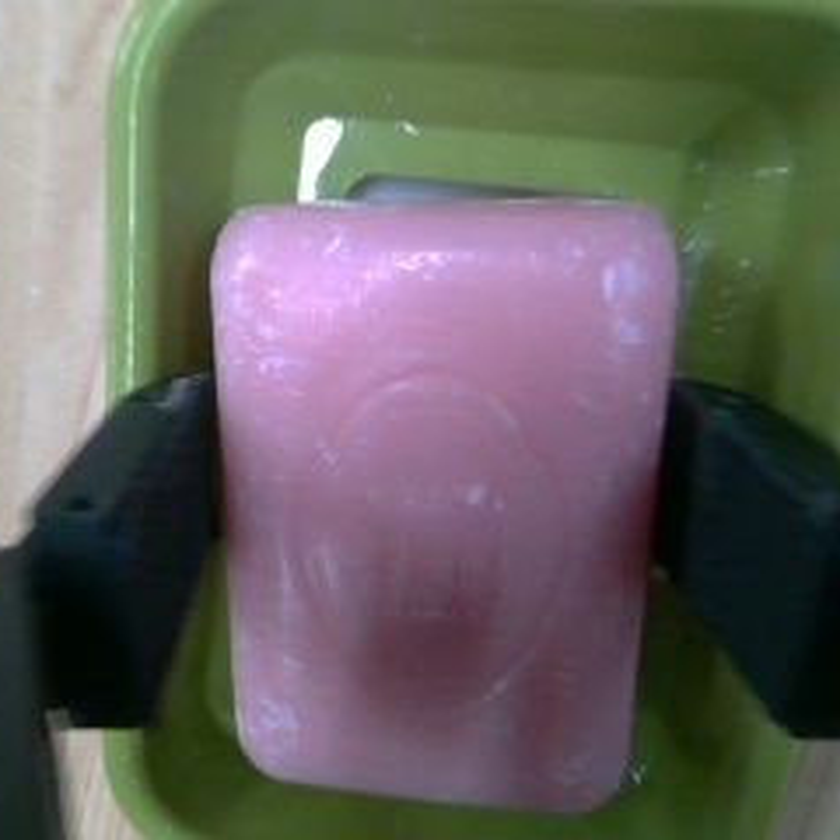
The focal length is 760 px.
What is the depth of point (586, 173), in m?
0.109
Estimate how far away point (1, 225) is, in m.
0.128
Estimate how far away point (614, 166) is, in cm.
10.8
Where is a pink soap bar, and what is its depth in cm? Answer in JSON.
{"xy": [442, 334], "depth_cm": 7.4}
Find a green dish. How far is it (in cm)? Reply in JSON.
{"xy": [768, 113], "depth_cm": 9.6}
